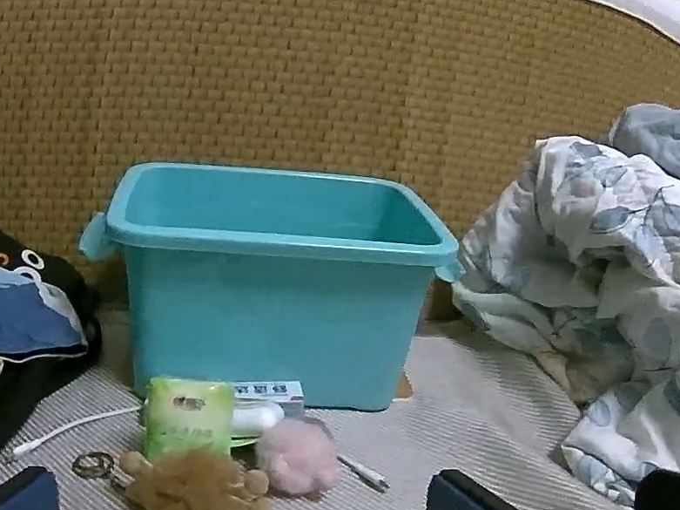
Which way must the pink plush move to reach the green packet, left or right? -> left
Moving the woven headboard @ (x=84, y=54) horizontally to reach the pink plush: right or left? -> right
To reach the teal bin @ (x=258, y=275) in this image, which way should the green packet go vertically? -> up
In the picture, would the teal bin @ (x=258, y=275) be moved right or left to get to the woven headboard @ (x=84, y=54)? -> left
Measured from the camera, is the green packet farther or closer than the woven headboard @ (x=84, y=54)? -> closer
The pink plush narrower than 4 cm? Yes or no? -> no
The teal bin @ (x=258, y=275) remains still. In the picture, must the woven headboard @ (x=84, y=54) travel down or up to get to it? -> down
